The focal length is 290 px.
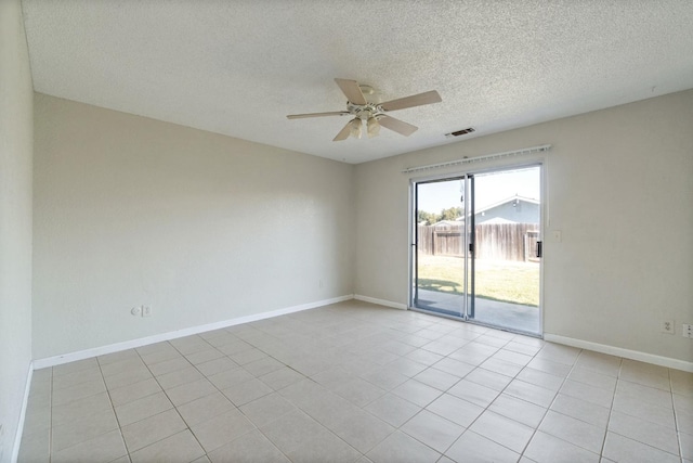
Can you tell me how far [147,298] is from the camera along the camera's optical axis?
3344 millimetres

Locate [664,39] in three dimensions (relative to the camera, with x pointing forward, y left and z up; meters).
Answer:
(1.99, -2.15, 1.30)

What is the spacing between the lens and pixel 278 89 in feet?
8.76

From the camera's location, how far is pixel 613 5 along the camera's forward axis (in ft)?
5.61

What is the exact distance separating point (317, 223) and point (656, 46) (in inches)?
166

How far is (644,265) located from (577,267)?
53cm

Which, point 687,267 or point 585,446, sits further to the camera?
point 687,267

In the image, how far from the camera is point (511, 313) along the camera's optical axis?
4.14 meters

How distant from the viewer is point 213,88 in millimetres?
2672

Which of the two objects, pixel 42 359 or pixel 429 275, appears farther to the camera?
pixel 429 275

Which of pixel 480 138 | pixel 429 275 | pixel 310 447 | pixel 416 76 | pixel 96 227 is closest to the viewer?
pixel 310 447

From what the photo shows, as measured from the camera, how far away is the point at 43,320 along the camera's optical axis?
9.03 feet

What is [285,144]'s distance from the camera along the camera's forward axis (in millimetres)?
4398

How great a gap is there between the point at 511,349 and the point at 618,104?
278 centimetres

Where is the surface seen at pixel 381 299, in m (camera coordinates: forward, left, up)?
(5.23, -0.63, -1.22)

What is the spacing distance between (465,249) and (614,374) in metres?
2.03

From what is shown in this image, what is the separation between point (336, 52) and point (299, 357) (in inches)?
109

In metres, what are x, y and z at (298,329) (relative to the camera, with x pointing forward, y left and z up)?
(3.87, 0.64, -1.29)

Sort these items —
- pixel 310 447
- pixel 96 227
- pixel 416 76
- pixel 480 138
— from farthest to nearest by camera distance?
pixel 480 138 → pixel 96 227 → pixel 416 76 → pixel 310 447

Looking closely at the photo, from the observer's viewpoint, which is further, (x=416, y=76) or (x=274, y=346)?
(x=274, y=346)

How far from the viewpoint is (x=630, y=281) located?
2.98 meters

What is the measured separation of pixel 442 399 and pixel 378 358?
84cm

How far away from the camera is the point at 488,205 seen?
4.07m
